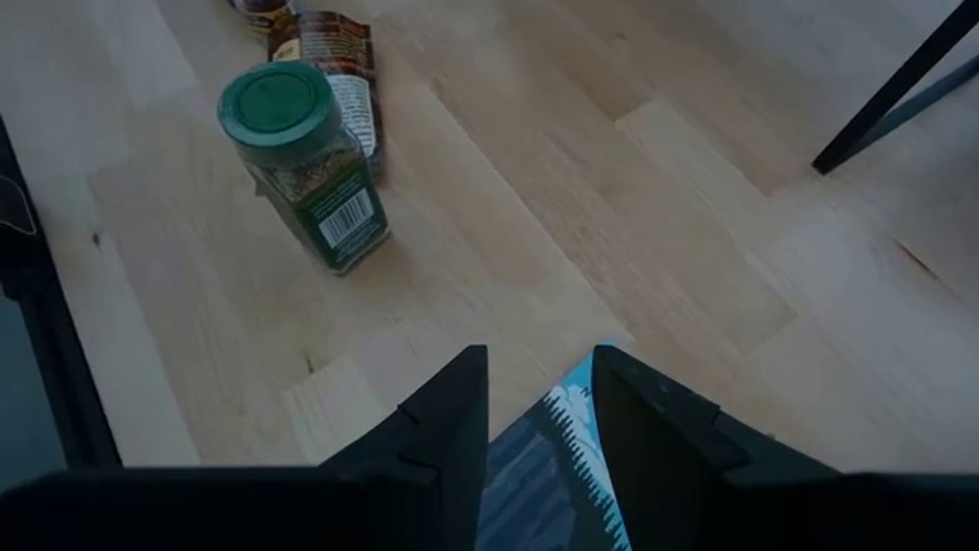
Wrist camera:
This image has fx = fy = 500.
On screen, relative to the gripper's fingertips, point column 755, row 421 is lower.
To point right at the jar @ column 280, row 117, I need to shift 0.10 metres to the left and 0.05 metres up.
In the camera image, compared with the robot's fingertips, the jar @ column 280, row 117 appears higher.
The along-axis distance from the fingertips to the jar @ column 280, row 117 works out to 0.11 metres.
